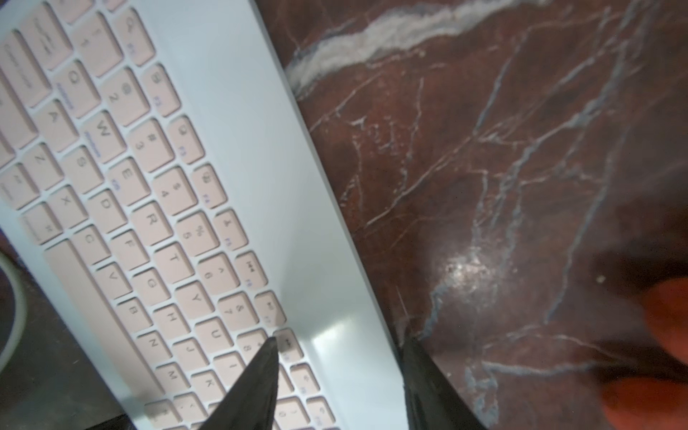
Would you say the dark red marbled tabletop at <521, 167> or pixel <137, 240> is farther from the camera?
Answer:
Pixel <137, 240> sits farther back.
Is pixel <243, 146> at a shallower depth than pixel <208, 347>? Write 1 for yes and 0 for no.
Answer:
1
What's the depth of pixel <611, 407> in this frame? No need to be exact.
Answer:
I'd say 81 mm.
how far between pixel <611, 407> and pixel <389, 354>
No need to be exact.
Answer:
About 73 mm, straight-line.
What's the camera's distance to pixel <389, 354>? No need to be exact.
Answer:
About 94 mm from the camera.
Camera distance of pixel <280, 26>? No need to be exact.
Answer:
76 mm, roughly.
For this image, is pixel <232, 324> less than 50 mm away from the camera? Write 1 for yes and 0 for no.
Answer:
0
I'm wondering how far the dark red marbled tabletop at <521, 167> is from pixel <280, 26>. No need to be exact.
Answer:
About 86 mm.
